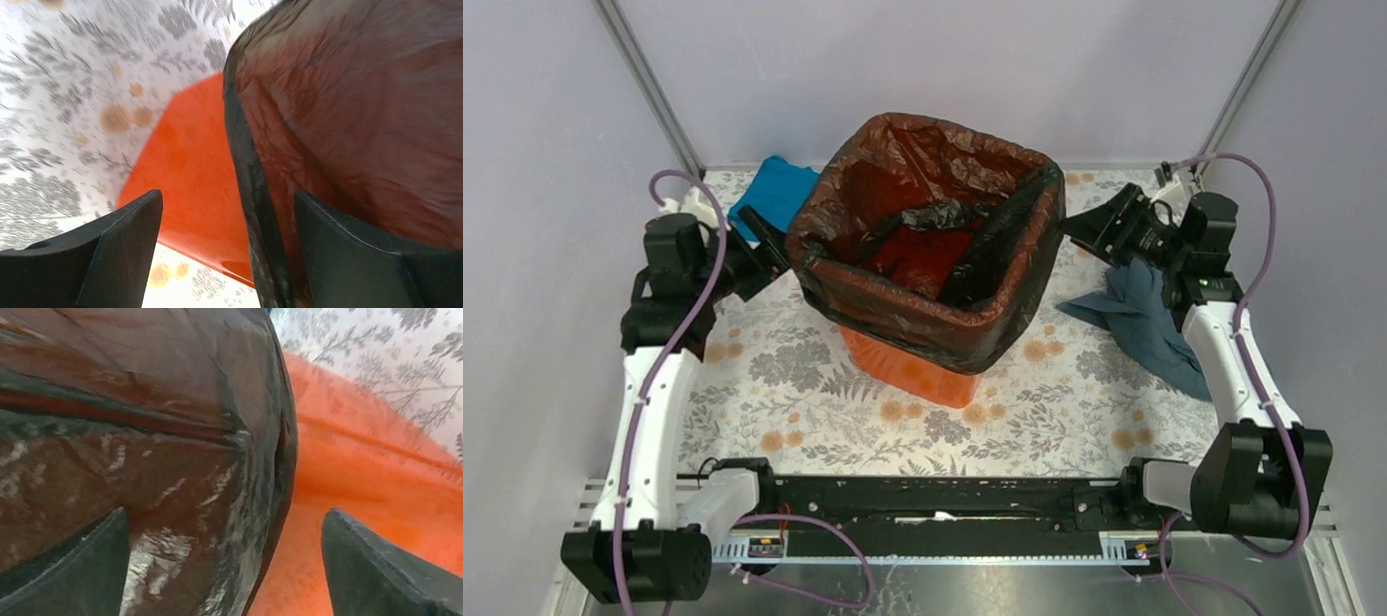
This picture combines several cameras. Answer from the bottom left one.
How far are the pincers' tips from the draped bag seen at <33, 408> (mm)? 65
